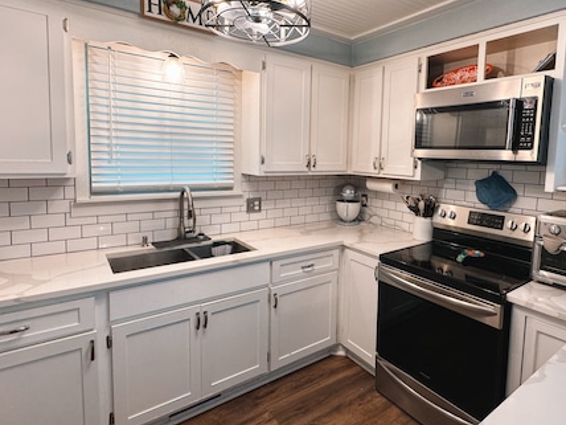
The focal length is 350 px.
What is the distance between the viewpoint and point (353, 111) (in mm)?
2763

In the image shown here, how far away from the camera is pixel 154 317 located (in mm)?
1915

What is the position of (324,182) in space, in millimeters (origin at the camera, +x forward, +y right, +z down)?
(3078, 390, -282)

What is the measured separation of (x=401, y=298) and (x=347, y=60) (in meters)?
1.95

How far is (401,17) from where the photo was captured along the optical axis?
2.21 metres

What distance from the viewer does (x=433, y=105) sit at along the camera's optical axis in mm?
2006

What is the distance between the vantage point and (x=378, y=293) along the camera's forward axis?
2188 mm

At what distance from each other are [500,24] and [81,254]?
8.78ft

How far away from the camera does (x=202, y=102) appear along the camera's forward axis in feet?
8.17

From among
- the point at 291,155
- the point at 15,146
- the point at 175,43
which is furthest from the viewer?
the point at 291,155

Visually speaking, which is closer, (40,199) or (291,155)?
(40,199)

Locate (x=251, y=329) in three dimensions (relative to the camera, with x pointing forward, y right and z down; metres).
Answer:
(2.23, -0.17, 0.69)

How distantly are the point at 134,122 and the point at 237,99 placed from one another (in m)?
0.72

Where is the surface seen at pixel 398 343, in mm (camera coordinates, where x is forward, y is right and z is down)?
(2079, 702, 768)

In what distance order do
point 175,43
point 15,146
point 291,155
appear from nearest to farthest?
point 15,146 < point 175,43 < point 291,155

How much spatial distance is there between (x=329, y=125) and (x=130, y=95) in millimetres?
1388

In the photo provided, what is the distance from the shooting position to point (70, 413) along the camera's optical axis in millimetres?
1812

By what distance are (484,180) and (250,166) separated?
5.28 ft

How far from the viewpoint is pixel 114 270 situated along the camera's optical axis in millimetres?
2151

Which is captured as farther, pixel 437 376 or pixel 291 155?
pixel 291 155

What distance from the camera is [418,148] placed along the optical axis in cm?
215

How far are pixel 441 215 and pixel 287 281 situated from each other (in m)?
1.15

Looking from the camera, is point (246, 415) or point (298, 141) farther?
point (298, 141)
